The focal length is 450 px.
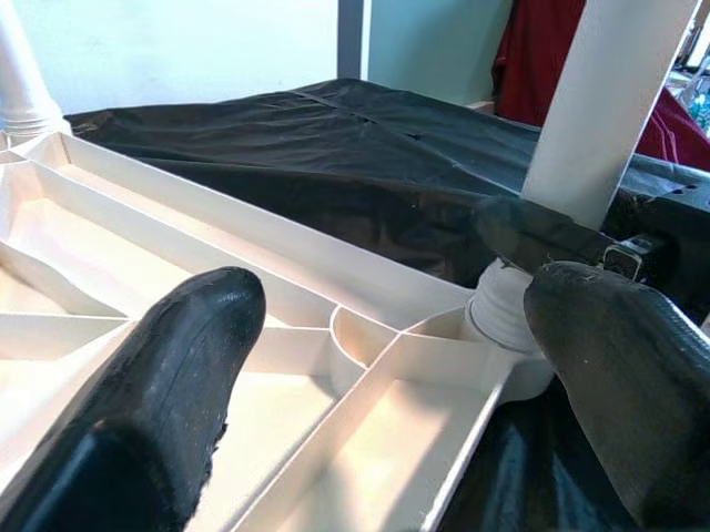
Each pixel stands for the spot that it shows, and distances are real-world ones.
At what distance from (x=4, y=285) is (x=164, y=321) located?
0.232m

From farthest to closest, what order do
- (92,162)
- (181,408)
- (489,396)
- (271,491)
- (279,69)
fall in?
(279,69)
(92,162)
(489,396)
(271,491)
(181,408)

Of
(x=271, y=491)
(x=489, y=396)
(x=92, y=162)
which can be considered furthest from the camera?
(x=92, y=162)

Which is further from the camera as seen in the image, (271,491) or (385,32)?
(385,32)

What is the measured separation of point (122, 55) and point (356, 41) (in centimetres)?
40.4

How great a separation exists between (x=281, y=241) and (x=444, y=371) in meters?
0.130

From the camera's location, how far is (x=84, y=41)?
1.587ft

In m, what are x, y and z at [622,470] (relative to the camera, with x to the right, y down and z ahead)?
(0.041, 0.032, 0.070)

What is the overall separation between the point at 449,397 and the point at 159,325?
0.149m

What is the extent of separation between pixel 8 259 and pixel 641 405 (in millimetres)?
293

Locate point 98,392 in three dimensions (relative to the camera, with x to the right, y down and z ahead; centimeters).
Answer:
(-3.4, 1.7, 5.8)

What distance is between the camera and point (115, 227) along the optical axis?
28.9 cm

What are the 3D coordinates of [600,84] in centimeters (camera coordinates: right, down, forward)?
(8.6, -6.4, 16.1)

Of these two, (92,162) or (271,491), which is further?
(92,162)

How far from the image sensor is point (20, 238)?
278 millimetres

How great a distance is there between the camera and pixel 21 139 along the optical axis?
1.210ft

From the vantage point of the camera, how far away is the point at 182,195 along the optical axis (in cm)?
30.8

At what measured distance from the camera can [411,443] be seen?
6.84 inches

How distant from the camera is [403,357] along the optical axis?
0.641ft

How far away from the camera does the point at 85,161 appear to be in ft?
1.193

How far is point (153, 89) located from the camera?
55.1 centimetres

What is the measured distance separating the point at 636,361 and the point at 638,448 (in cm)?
1.3

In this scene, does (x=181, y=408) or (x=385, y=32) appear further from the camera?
(x=385, y=32)
